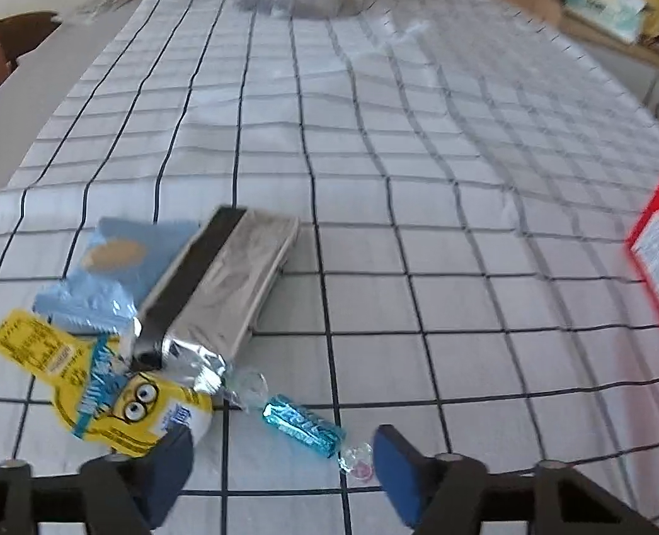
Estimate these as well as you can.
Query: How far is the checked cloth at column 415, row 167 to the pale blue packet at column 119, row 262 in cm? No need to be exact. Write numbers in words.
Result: Twenty-one centimetres.
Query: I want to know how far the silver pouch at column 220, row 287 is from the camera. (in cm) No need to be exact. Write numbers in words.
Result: Twenty centimetres.
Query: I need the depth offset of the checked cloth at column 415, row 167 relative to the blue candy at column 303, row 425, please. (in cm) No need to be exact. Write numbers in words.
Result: Fourteen centimetres.
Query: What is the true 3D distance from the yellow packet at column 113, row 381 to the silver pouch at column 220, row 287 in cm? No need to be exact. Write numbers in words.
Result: Six centimetres.
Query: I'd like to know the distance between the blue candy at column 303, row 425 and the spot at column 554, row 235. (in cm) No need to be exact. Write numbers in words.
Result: Twenty-two centimetres.
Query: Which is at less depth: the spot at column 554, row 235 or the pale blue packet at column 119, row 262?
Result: The pale blue packet at column 119, row 262.
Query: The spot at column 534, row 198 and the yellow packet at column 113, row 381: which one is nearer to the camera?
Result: The yellow packet at column 113, row 381.
